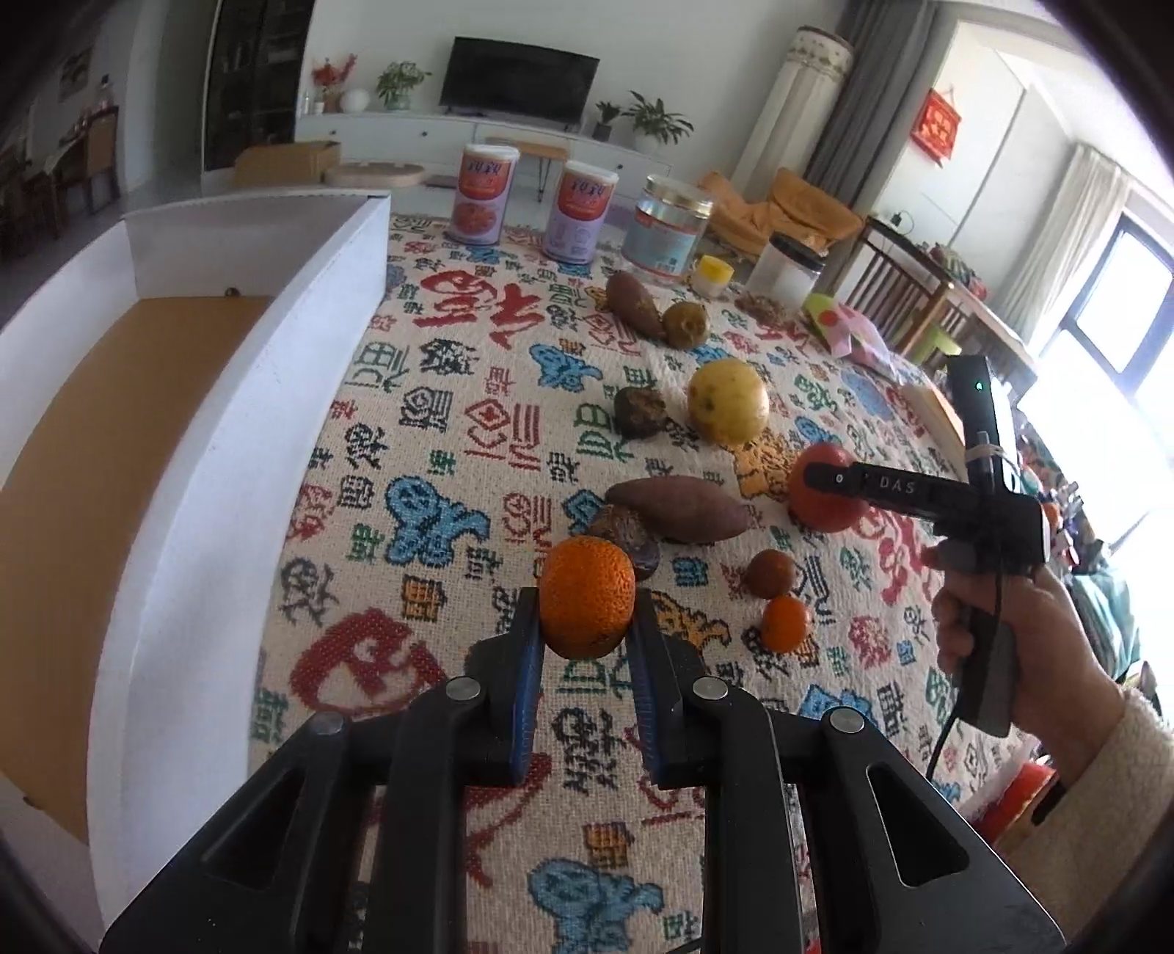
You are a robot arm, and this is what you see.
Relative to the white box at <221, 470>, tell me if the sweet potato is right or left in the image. Right
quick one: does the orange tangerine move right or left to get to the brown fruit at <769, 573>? Right
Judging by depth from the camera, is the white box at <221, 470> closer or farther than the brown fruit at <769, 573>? Closer
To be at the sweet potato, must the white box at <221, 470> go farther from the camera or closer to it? Farther
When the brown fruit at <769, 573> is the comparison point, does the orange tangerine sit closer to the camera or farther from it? Closer
